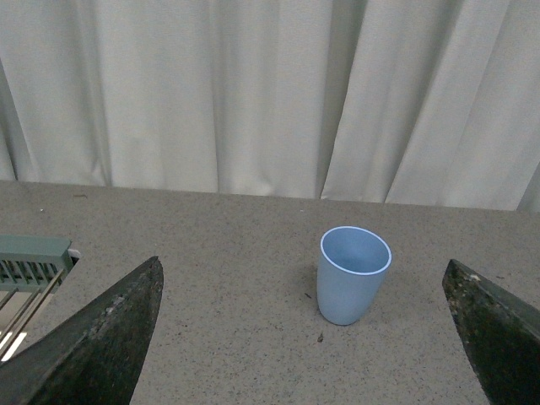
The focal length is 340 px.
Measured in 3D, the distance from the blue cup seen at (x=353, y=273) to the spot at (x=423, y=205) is 39.5 cm.
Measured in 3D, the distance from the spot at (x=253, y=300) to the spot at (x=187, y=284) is 9.2 cm.
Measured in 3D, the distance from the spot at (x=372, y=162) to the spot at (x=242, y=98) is 26.2 cm.
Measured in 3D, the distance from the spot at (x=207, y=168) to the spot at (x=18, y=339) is 37.2 cm.
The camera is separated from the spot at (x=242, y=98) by 56.1 cm.
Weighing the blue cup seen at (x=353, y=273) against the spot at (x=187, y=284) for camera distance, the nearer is the blue cup seen at (x=353, y=273).
